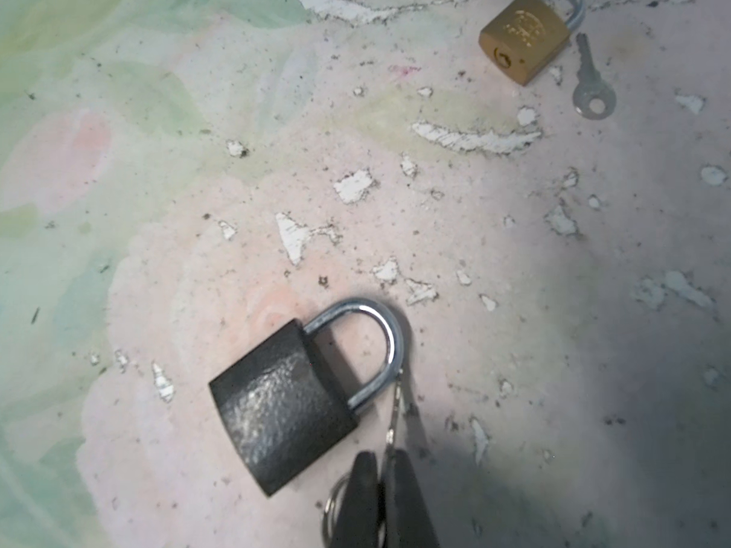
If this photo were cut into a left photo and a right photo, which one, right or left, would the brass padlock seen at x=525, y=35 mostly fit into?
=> right
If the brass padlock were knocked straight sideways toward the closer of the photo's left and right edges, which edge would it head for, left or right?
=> right
